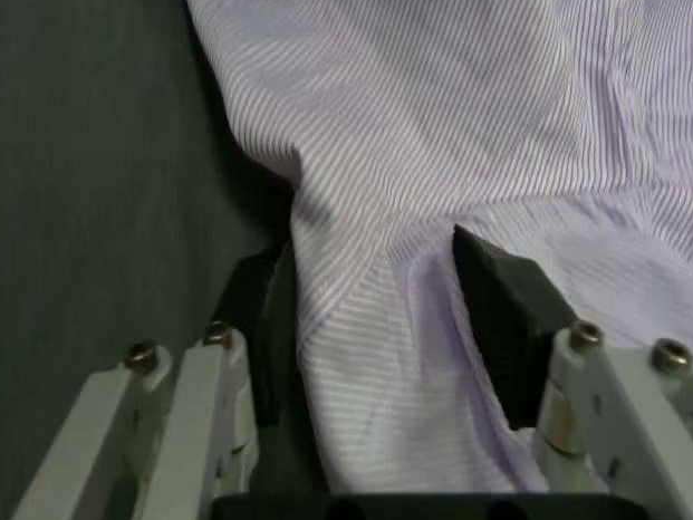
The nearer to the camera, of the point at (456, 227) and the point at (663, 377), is the point at (663, 377).
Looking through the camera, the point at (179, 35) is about 6 in away.
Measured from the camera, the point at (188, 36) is 6 in away.
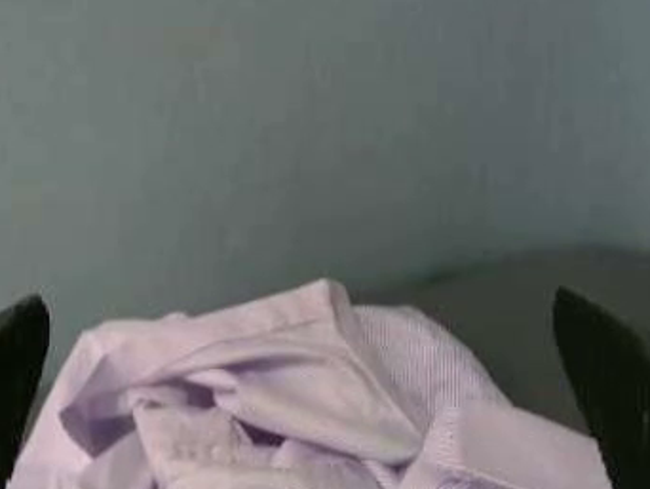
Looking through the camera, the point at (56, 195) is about 19 in away.
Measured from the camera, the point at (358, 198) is 20 in away.
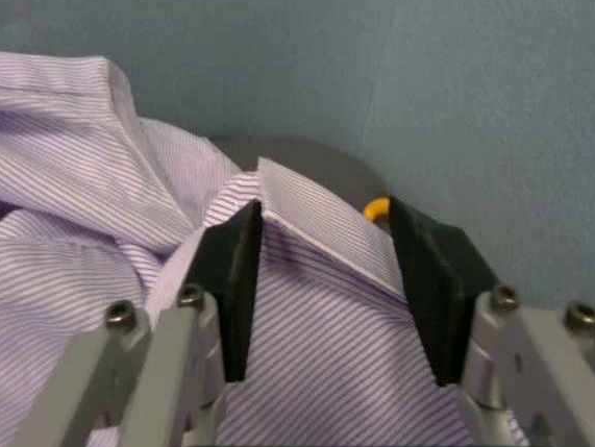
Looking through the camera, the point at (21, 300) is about 5 in away.
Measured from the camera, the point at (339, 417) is 5 in away.
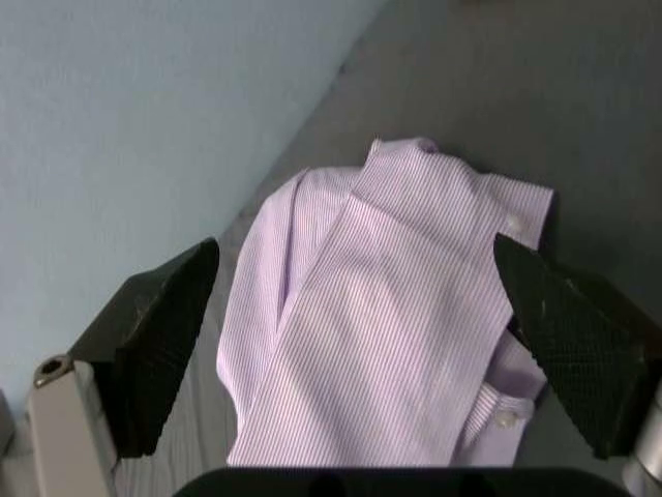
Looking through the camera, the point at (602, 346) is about 3 in away.
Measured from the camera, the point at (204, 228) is 25 in away.
